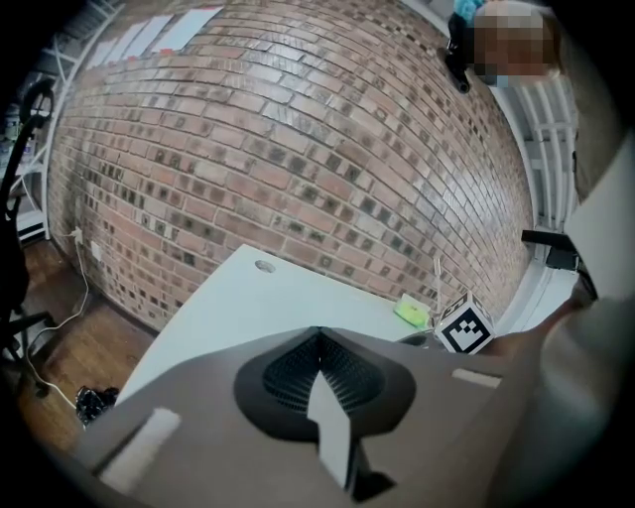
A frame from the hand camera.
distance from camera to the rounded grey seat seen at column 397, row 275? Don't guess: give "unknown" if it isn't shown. unknown
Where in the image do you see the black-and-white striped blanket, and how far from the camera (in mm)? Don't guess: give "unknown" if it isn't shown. unknown
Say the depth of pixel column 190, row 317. Around 158mm.
